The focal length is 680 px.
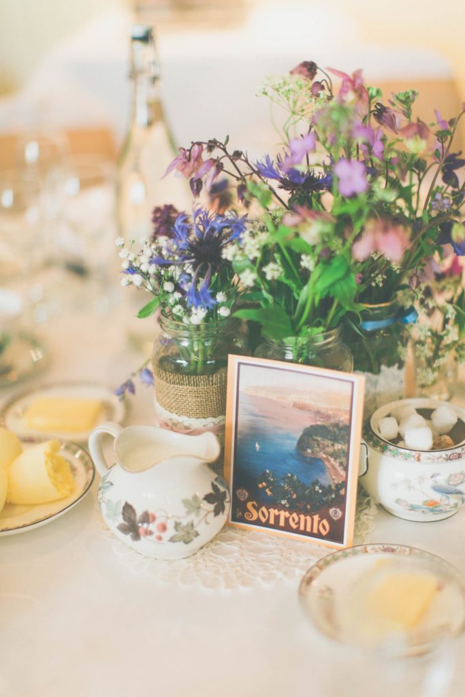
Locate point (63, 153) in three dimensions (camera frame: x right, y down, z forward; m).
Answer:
(-0.42, -0.49, 1.70)

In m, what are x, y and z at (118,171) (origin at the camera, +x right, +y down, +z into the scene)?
(-0.21, -0.33, 1.27)

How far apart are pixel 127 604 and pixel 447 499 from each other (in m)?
0.35

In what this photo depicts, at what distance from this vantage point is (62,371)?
3.80 feet

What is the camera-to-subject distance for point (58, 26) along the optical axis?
3184 mm

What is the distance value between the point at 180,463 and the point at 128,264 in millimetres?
212

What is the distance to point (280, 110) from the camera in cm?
241

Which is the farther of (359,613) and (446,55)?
(446,55)

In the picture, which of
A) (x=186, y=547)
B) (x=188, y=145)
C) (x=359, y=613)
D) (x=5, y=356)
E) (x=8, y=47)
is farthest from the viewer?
(x=8, y=47)

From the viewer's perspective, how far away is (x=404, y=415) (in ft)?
2.56

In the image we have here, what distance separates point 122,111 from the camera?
2.82m

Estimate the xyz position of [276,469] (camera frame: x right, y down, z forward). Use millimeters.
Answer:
(48, 132, 736)

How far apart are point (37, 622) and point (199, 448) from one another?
0.76 ft

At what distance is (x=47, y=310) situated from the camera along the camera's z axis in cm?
139

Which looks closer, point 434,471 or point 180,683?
point 180,683

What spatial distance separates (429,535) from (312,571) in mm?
182

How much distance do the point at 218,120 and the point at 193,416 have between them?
2128 mm

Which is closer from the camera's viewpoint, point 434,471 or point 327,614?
point 327,614

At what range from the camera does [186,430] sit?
2.53 feet

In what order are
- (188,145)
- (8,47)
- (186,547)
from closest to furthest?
(186,547) < (188,145) < (8,47)

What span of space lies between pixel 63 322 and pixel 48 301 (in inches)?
4.4

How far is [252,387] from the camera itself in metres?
0.72

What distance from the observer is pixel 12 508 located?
0.79 meters
